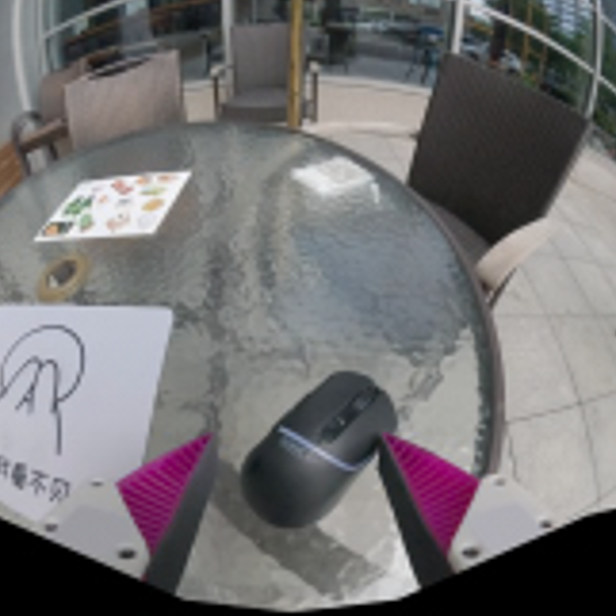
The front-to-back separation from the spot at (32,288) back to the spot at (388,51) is 187.5 cm.
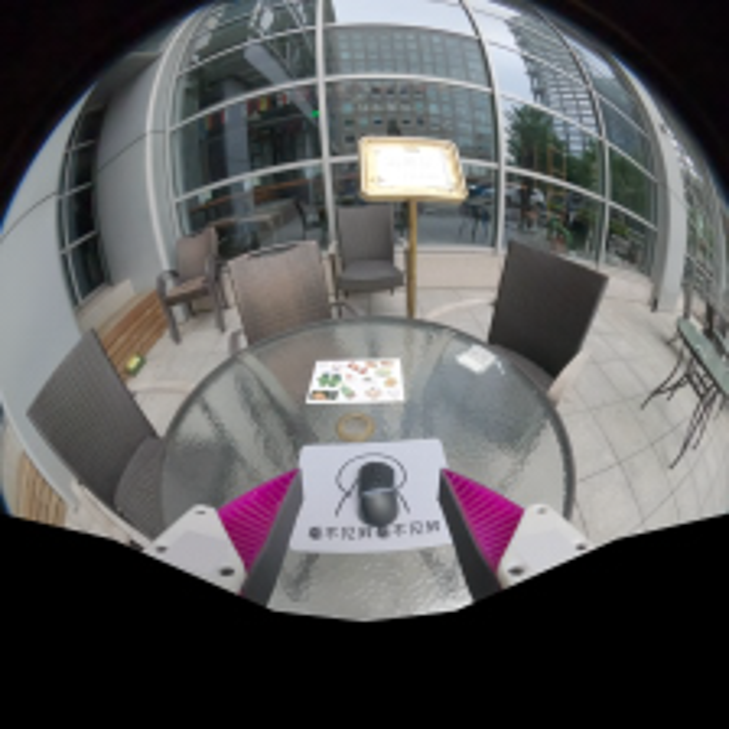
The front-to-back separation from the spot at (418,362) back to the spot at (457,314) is 176.6 cm.
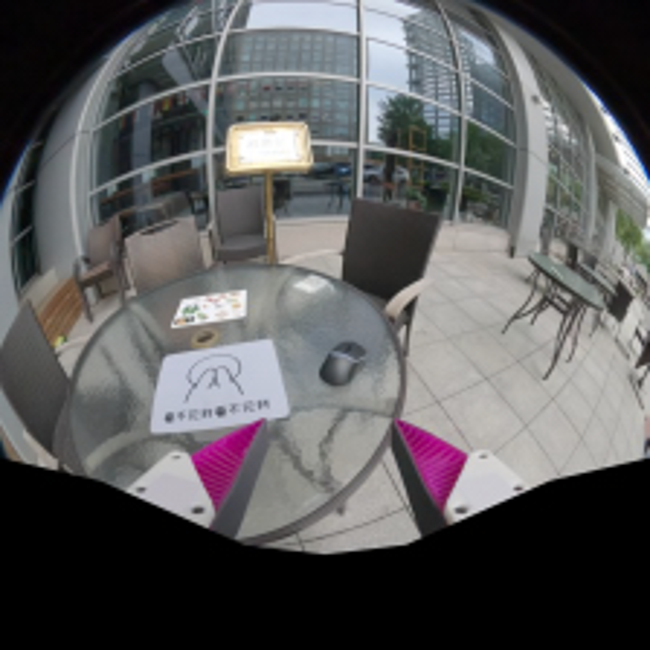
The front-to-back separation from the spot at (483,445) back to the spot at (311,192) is 193.7 cm.
